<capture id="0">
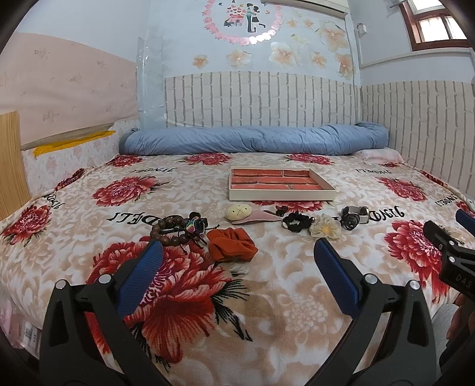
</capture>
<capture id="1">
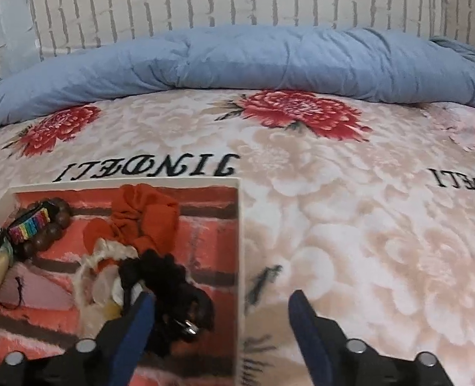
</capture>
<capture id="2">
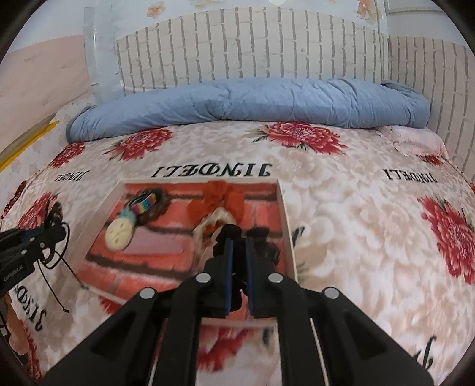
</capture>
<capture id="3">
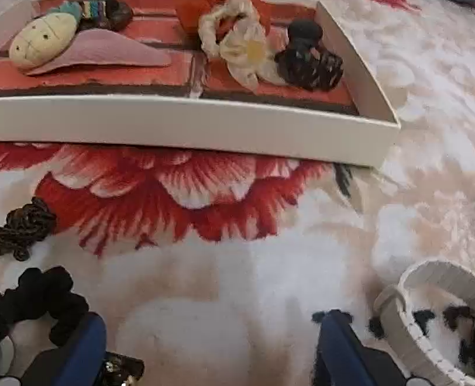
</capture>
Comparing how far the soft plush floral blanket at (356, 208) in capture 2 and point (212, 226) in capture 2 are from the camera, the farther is the soft plush floral blanket at (356, 208) in capture 2.
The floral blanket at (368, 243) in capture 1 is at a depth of 23.2 cm.
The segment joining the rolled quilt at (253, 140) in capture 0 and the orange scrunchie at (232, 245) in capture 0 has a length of 93.2 cm.
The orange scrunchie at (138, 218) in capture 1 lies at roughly 22.0 cm from the camera.
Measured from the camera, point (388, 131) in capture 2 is 53.4 cm away.
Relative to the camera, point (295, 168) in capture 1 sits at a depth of 32.9 cm.
